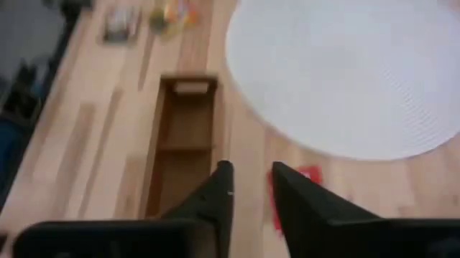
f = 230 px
[INFO] three-part end effector move to the white disc (inches): 6.1 right, then 1.0 up, then 10.1 forward
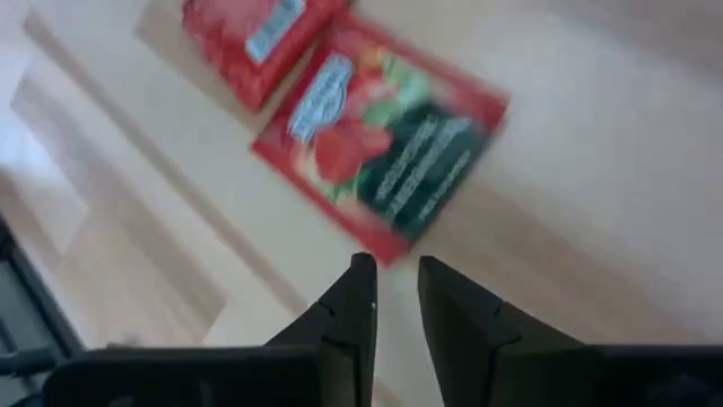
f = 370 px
[INFO] three-part end effector move to the red strawberry tea sachet at (375, 136) (inches): 0.2 left, then 1.3 up, then 1.3 forward
